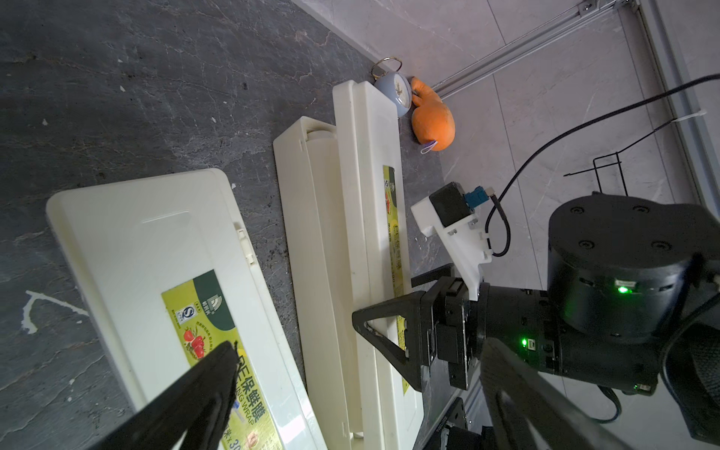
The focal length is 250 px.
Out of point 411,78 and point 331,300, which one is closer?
point 331,300

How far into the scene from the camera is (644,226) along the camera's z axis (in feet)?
0.397

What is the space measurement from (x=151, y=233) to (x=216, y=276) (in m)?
0.043

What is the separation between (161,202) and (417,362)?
7.68 inches

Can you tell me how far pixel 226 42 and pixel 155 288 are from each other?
0.282 m

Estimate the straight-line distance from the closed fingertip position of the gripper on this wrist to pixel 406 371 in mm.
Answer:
118

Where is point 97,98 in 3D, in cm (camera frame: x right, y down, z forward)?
(-21.2, -8.8, 20.3)

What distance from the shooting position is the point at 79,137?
0.191m

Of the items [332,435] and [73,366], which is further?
[332,435]

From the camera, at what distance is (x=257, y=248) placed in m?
0.279

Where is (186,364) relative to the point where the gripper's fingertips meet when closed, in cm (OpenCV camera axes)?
(-9.9, 3.0, 4.8)

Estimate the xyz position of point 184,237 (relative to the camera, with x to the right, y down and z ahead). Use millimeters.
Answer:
(-107, 13, 153)

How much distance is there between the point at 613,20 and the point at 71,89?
92.3cm

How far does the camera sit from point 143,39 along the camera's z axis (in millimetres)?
234

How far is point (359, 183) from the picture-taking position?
21.6 cm

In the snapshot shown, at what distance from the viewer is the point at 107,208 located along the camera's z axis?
0.130m

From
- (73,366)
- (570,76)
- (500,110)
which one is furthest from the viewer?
(500,110)

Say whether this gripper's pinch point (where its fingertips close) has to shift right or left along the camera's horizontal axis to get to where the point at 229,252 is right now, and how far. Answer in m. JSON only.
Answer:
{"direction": "left", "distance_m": 0.089}

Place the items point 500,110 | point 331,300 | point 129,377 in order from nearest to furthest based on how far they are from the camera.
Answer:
1. point 129,377
2. point 331,300
3. point 500,110

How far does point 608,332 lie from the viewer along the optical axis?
147mm

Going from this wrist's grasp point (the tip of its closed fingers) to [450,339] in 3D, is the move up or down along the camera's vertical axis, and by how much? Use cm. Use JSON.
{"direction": "down", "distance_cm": 3.5}

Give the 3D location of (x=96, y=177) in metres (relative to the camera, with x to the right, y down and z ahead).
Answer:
(-0.203, -0.027, 0.194)

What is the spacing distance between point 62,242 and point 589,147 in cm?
84.3

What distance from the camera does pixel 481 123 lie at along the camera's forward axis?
0.740m

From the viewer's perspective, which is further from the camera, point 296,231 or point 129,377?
point 296,231

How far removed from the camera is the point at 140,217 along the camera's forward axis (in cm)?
13.9

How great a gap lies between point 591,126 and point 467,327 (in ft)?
2.181
